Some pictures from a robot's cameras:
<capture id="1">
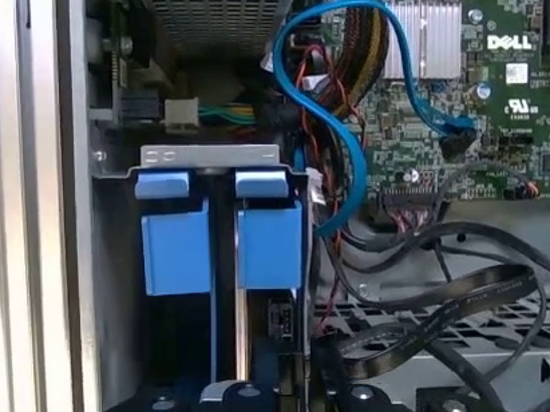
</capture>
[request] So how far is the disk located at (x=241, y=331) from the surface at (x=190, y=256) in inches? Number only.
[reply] 1.3
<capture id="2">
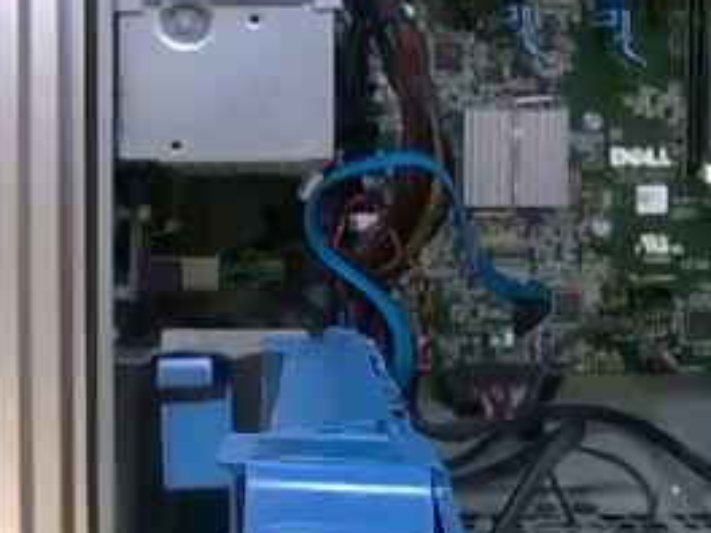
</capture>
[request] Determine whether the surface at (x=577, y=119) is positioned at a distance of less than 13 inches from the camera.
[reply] No.
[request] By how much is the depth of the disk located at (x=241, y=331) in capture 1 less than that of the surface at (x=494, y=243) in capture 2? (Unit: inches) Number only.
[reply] 11.1
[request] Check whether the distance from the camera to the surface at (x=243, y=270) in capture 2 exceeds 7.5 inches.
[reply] Yes.
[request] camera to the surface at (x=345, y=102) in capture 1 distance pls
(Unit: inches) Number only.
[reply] 9.6
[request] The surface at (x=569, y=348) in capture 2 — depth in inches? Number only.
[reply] 18.5
